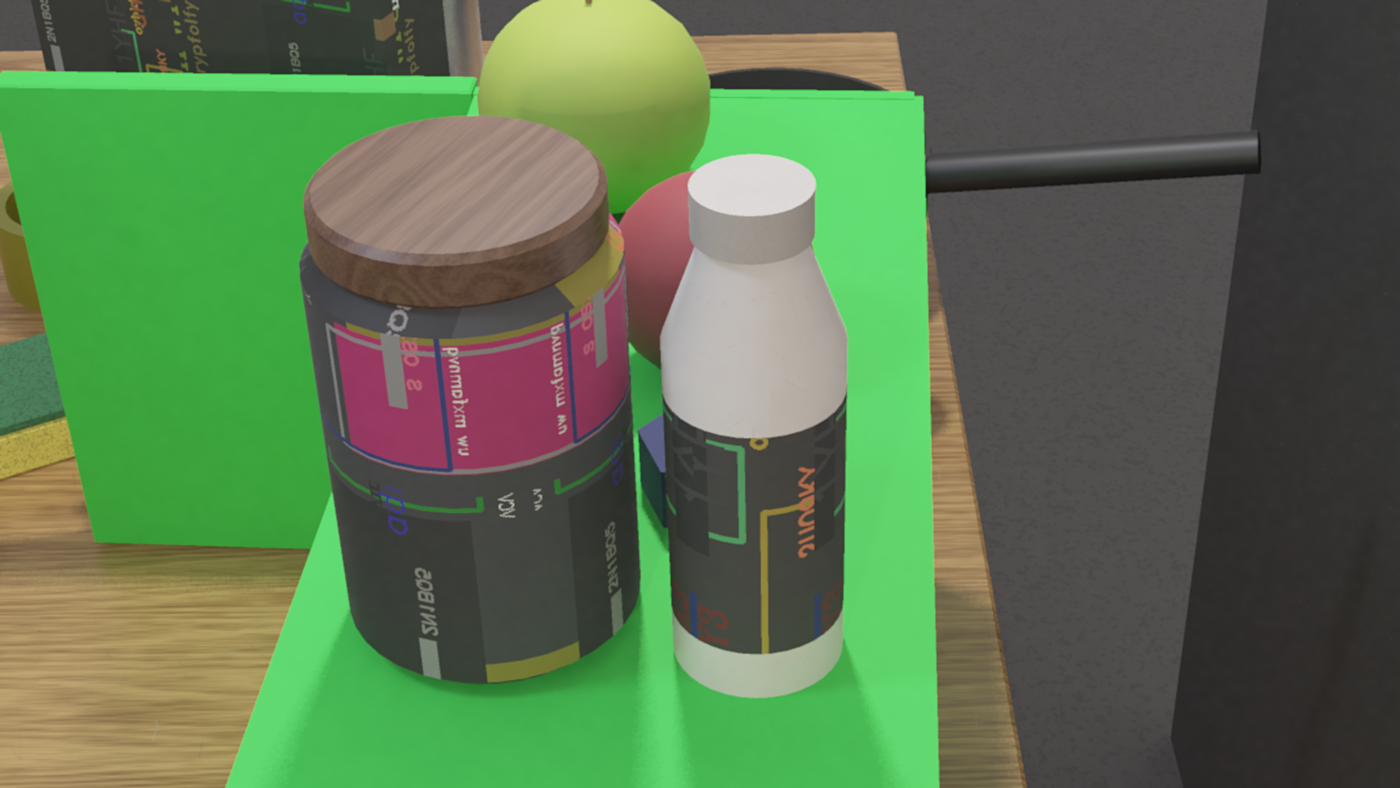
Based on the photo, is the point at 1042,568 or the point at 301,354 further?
the point at 1042,568

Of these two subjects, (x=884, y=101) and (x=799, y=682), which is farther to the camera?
(x=884, y=101)

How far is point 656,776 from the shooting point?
543 mm

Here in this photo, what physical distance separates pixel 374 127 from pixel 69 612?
27.6 cm

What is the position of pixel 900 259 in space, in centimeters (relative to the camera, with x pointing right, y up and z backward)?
(7.0, 4.7, -75.1)

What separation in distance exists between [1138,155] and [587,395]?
2.018 ft

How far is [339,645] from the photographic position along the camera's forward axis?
58.8 centimetres

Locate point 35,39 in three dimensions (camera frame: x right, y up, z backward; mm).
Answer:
(-953, 508, -3096)

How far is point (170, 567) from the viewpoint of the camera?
1005 millimetres

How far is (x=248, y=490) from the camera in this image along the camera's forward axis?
3.257ft

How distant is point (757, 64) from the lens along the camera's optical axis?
1.434 m

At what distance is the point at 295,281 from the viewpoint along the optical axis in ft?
3.039

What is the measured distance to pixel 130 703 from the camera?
3.044 feet

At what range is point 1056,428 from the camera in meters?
2.235

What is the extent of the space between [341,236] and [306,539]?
520mm

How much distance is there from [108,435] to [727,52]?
604 mm

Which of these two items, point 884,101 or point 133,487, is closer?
point 884,101
